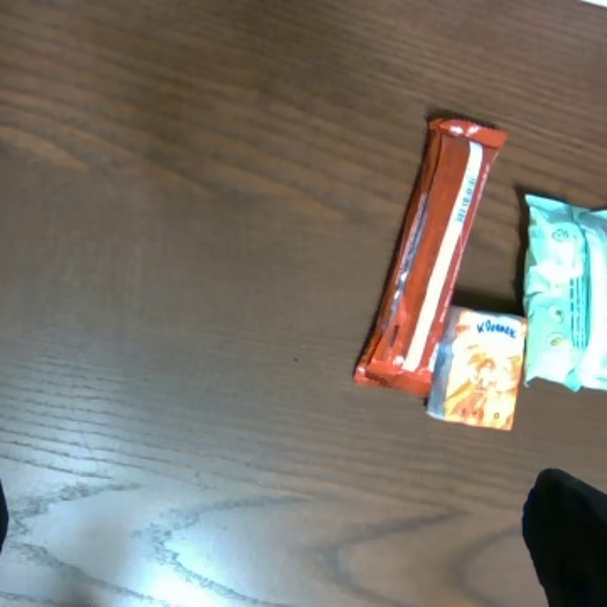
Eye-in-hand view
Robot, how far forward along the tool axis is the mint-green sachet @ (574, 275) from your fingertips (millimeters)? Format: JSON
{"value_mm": 246}
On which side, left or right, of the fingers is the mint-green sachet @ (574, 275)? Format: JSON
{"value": "right"}
